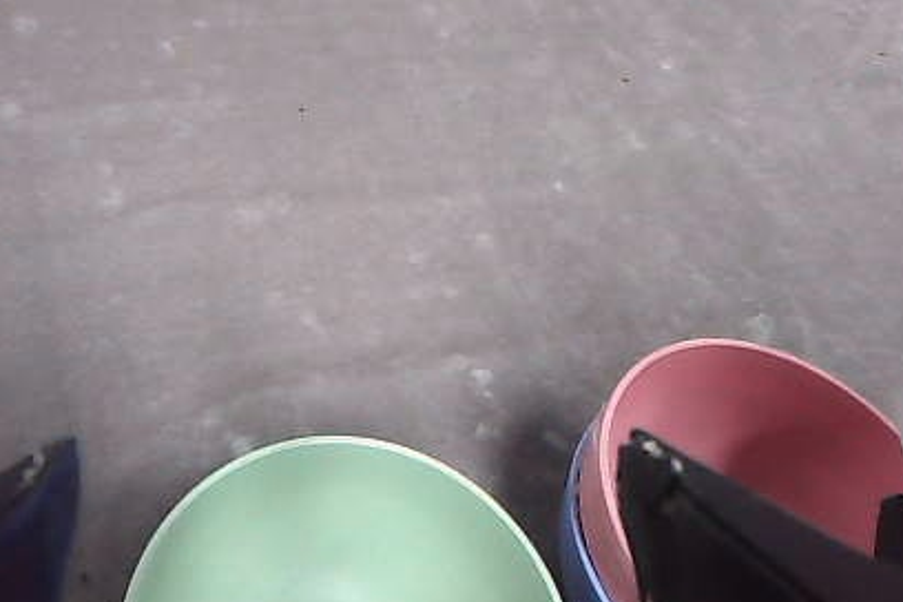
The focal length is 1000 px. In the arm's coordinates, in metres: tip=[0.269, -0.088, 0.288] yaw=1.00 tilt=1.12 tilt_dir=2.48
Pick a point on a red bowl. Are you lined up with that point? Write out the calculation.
Red bowl: at (755, 430)
Spot straight below the gripper: below the picture
Error right in the picture: about 0.209 m
Error up in the picture: about 0.164 m
Picture right, in the arm's axes = (cos(yaw), sin(yaw)) = (cos(1.00), sin(1.00)) = (0.540, 0.841)
Picture up, in the arm's axes = (-sin(yaw), cos(yaw)) = (-0.841, 0.540)
Move = error right * picture right + error up * picture up = 0.209 * (0.540, 0.841) + 0.164 * (-0.841, 0.540) = (-0.025, 0.264) m
New position = tip + move = (0.269, -0.088) + (-0.025, 0.264) = (0.244, 0.176) m
Length of the move = sqrt((-0.025)^2 + 0.264^2) = 0.265 m
Lined up (within 0.02 m)? 0.265 >= 0.02, so no
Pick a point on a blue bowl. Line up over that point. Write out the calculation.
Blue bowl: at (600, 598)
Spot straight below the gripper: below the picture
Error right in the picture: about 0.129 m
Error up in the picture: about 0.088 m
Picture right, in the arm's axes = (cos(yaw), sin(yaw)) = (cos(1.00), sin(1.00)) = (0.540, 0.841)
Picture up, in the arm's axes = (-sin(yaw), cos(yaw)) = (-0.841, 0.540)
Move = error right * picture right + error up * picture up = 0.129 * (0.540, 0.841) + 0.088 * (-0.841, 0.540) = (-0.004, 0.156) m
New position = tip + move = (0.269, -0.088) + (-0.004, 0.156) = (0.265, 0.068) m
Length of the move = sqrt((-0.004)^2 + 0.156^2) = 0.156 m
Lined up before the move (within 0.02 m)? 0.156 >= 0.02, so no
